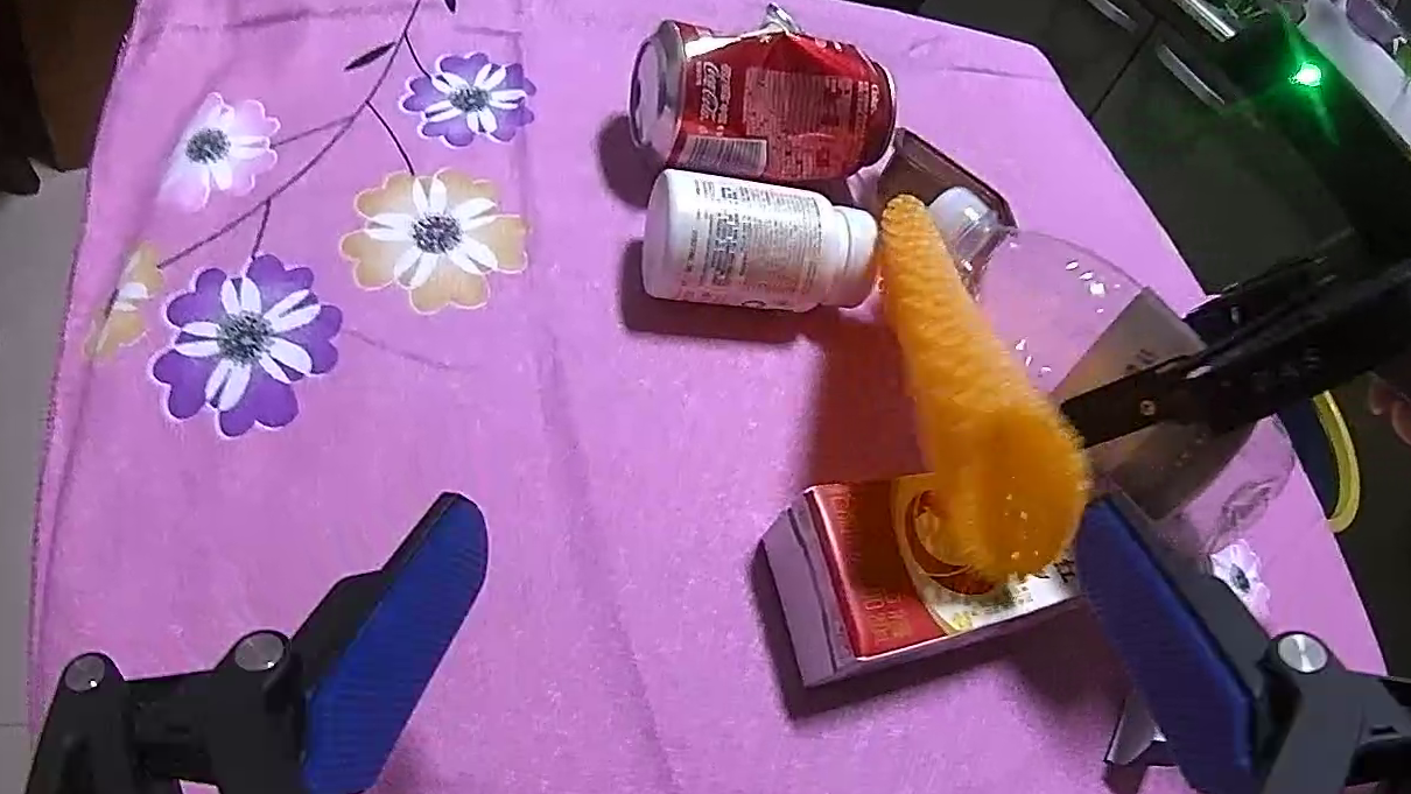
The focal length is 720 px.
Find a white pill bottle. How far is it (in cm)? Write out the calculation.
Position in the image: (752, 239)
Opposite edges: (752, 310), (766, 183)
Size in the image = √((766 - 752)² + (310 - 183)²) = 128 px
True size ≈ 4.6 cm
Distance = focal length · true size / size in the image = 720 · 4.6 / 128 = 25.9 cm
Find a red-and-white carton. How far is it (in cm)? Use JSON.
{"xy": [915, 589], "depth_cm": 18.6}
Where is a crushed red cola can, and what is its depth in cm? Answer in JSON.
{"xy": [764, 105], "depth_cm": 30.0}
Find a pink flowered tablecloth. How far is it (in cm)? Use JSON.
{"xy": [554, 472], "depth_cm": 21.1}
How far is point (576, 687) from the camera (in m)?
0.171
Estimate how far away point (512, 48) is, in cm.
33.0
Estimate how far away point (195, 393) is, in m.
0.174
